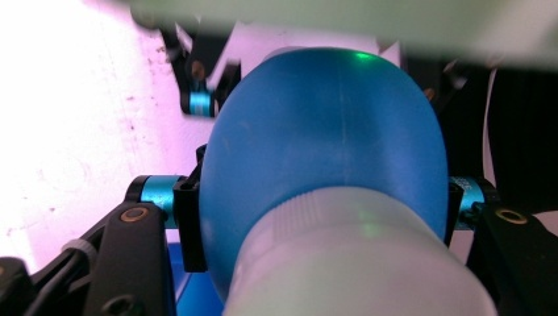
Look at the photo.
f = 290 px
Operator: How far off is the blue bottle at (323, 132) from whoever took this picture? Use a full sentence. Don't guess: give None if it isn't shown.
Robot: The blue bottle at (323, 132) is at a depth of 8.1 centimetres.
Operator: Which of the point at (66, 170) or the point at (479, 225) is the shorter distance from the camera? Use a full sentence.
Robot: In the depth comparison of the point at (66, 170) and the point at (479, 225), the closer one is the point at (479, 225).
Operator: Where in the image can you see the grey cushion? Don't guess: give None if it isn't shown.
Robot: None
